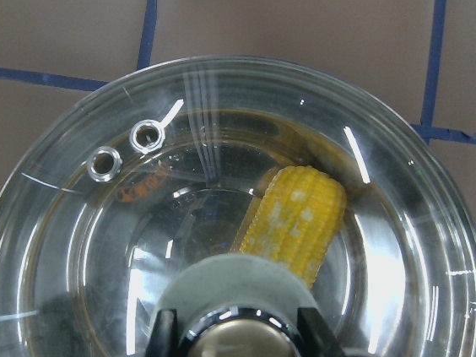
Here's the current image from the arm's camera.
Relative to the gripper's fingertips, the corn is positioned 4.0 centimetres to the right, 3.2 centimetres up and 7.5 centimetres forward.
